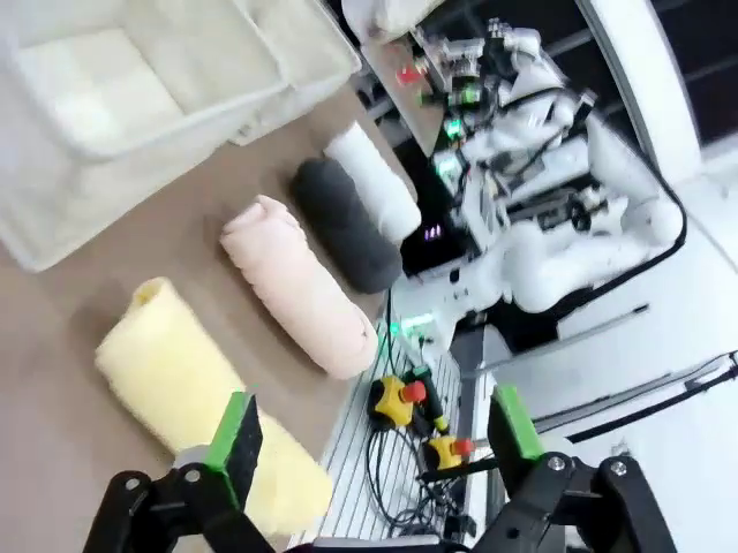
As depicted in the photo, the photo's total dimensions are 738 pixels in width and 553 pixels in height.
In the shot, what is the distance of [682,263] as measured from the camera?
2.732 metres

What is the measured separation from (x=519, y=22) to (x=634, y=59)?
1308mm

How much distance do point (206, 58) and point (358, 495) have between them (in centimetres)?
68.6

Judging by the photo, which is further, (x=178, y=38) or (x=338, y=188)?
(x=338, y=188)

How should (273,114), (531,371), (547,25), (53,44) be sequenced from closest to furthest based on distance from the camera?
(53,44) → (273,114) → (531,371) → (547,25)

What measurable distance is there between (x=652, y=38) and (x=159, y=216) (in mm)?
4740

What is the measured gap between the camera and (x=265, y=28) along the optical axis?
0.624 meters

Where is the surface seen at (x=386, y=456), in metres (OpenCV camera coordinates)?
(0.037, 0.340, 0.768)

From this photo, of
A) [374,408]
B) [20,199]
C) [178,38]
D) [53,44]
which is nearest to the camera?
[20,199]

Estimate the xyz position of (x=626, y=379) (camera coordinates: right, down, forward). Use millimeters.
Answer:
(1721, 643, 2361)

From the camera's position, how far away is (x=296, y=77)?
0.663 meters

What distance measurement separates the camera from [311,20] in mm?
612

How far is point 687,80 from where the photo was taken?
306.4 centimetres

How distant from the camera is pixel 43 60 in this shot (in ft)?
0.883

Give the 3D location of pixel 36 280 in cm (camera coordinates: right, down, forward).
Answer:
(-23.9, -0.2, 23.4)

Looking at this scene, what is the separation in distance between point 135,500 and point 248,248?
32.7cm

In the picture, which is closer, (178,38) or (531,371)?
(178,38)

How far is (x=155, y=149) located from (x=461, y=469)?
0.722 m

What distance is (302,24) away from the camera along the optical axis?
61.7 cm

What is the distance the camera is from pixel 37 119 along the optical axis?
0.156 metres

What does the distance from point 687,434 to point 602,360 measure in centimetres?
95.6

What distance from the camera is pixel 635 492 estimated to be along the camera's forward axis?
0.264 ft

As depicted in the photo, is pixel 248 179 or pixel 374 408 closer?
pixel 248 179
